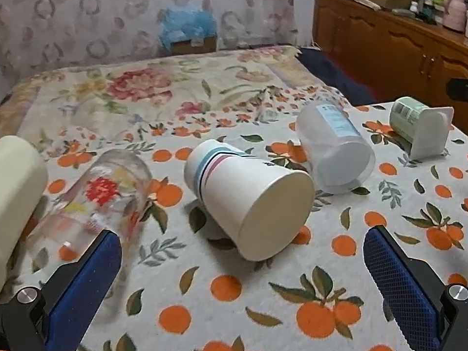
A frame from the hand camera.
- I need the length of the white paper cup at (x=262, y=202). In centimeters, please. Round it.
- 9 cm
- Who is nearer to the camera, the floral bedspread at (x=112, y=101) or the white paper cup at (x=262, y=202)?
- The white paper cup
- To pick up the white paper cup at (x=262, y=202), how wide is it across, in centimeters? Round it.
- 6 cm
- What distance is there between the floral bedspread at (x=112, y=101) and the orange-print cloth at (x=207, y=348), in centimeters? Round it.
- 100 cm
